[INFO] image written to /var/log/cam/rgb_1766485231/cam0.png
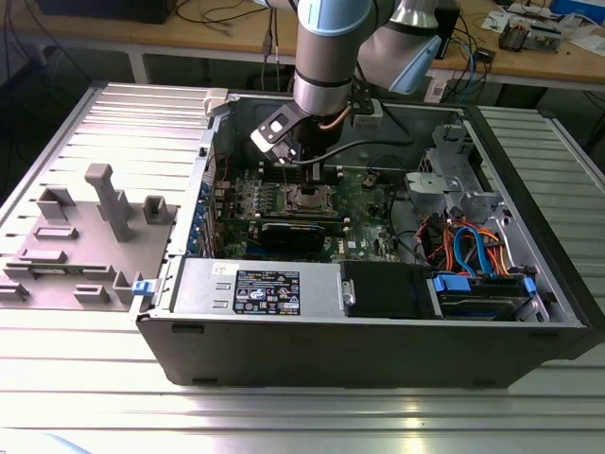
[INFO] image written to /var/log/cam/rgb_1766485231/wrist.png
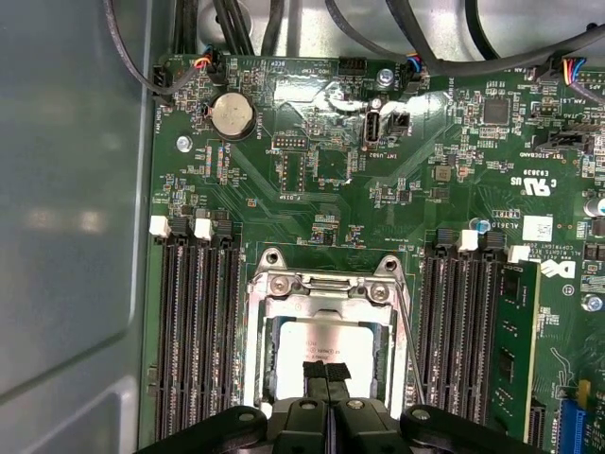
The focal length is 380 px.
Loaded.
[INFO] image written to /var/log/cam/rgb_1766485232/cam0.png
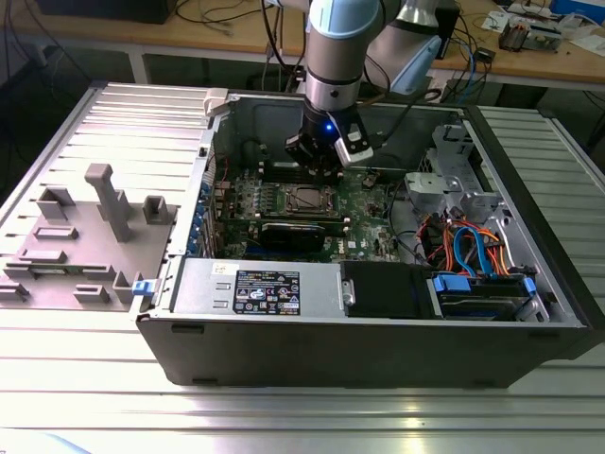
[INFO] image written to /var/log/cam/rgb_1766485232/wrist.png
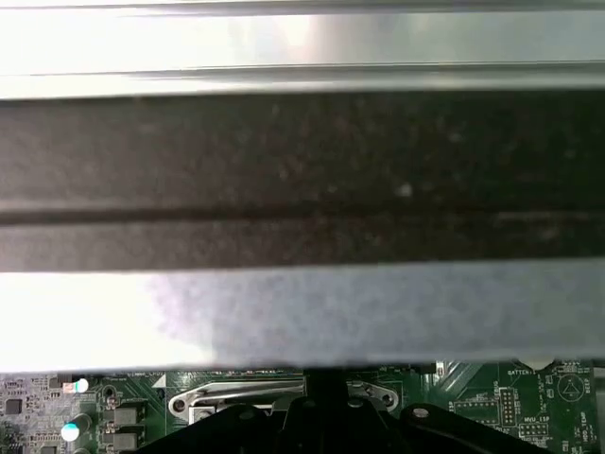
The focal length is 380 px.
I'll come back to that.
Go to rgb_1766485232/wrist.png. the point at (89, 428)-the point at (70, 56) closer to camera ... the point at (89, 428)
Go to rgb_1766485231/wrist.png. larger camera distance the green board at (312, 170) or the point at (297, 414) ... the green board at (312, 170)
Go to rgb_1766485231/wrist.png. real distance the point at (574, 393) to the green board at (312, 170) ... 160 millimeters
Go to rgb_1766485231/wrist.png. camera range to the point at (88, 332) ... 146 millimeters
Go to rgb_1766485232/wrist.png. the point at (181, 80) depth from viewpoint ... 207 millimeters
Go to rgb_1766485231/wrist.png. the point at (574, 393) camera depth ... 171 millimeters
